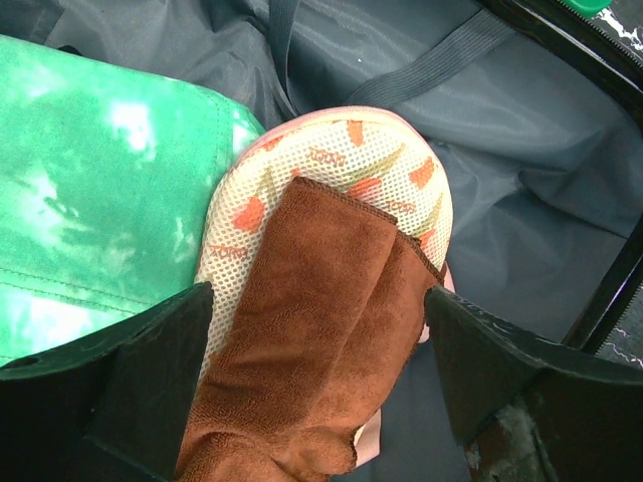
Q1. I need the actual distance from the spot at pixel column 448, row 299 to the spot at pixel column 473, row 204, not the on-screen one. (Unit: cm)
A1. Around 20.5 cm, point to point.

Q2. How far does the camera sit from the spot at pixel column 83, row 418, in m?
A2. 0.071 m.

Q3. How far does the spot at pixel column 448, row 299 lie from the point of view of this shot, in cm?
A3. 12.7 cm, roughly.

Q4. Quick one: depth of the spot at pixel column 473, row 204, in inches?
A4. Maybe 12.2 in.

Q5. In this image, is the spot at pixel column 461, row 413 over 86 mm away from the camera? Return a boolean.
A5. true

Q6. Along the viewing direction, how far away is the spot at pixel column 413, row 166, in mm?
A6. Approximately 242 mm.

